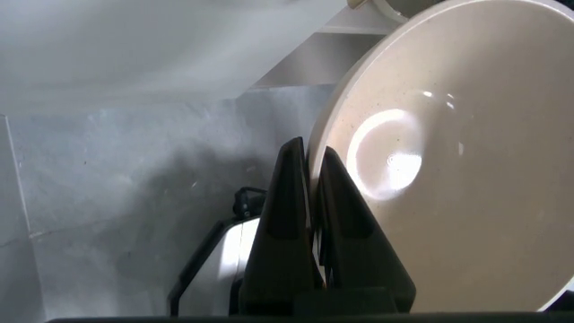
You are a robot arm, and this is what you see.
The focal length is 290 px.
**Range to the point at <47, 124>?
A. 0.566 meters
B. 0.943 meters
C. 0.340 meters**
A

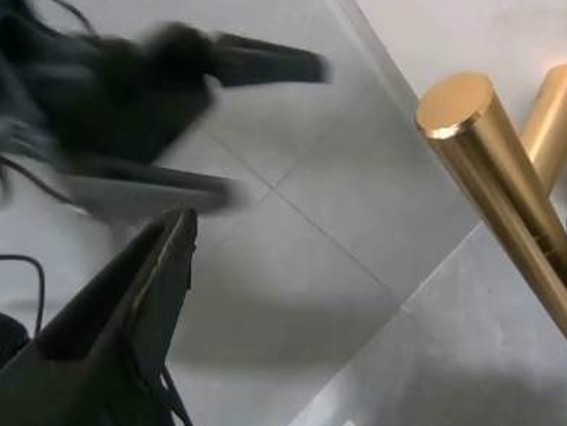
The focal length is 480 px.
**Range to the point at <487, 362>?
A. 6.506 meters
B. 1.522 meters
C. 0.736 meters
D. 3.146 meters**
C

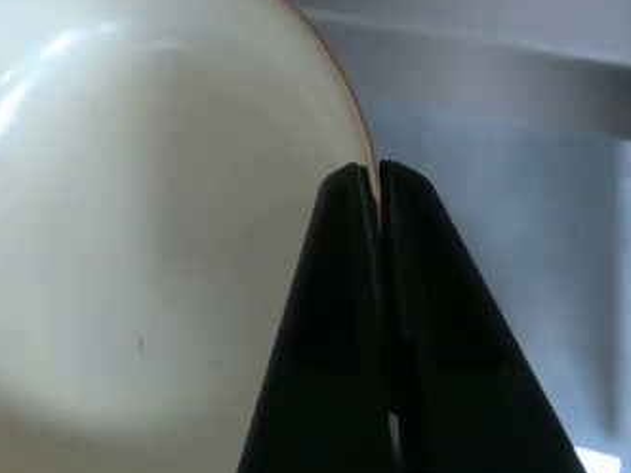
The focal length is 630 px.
**Range to the point at <81, 174>?
A. 0.187 meters
B. 0.100 meters
C. 0.054 meters
D. 0.349 meters**
A

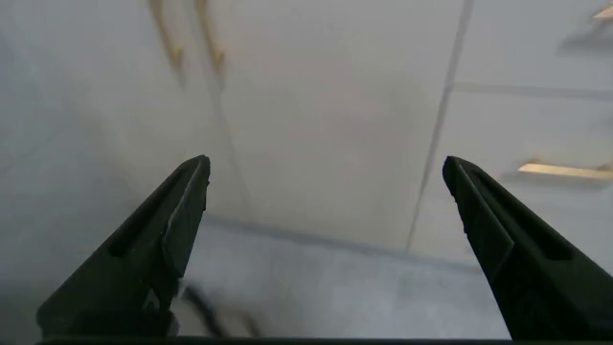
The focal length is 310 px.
**Range to the point at <466, 65>?
A. 0.417 meters
B. 0.789 meters**
A

